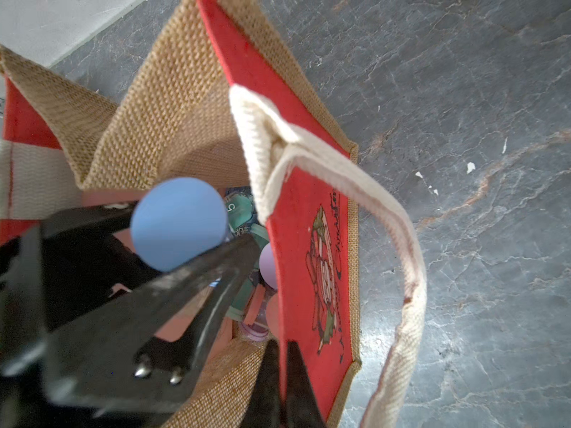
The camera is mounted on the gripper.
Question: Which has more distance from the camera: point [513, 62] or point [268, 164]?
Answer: point [513, 62]

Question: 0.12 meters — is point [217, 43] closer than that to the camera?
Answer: yes

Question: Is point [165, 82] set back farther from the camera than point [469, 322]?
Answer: no

